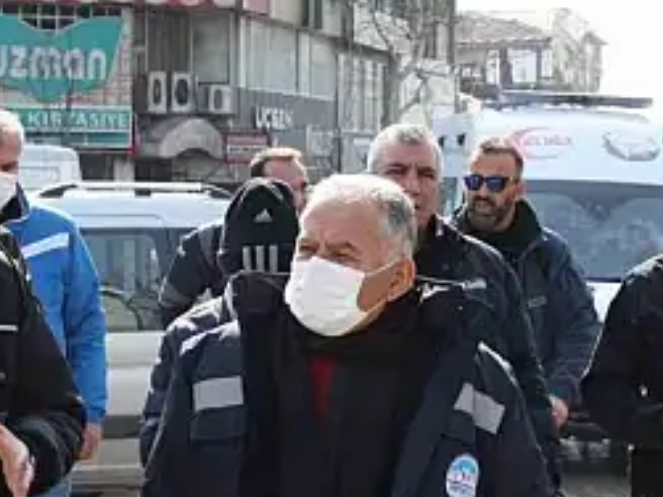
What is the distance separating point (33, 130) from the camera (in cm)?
4154

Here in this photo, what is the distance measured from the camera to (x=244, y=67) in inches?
1792

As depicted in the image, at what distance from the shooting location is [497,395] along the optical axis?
169 inches

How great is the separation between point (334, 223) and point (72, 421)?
0.84 metres

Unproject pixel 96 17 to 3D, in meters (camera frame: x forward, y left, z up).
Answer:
(42.86, 4.38, 4.31)

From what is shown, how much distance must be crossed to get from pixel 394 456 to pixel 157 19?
40402mm

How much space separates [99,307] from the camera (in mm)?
7315

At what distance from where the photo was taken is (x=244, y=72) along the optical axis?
149 feet

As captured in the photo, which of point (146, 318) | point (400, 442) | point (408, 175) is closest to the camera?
point (400, 442)

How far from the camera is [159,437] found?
14.1ft

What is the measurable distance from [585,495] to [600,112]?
163 inches

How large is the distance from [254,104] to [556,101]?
2737cm

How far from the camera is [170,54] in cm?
4432

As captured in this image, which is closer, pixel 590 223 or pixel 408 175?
pixel 408 175

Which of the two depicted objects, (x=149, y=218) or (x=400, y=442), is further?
(x=149, y=218)

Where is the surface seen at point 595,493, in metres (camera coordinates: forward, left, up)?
(15.18, -1.73, -1.61)

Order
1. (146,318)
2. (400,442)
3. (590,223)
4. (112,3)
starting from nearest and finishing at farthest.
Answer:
(400,442) < (146,318) < (590,223) < (112,3)

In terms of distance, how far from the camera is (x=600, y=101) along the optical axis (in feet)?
62.4

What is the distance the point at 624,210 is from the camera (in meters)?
17.4

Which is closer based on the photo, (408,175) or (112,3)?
(408,175)

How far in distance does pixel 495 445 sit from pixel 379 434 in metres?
0.22

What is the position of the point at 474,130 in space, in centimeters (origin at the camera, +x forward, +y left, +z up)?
(1922, -118, 97)

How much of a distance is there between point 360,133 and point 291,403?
50641 mm
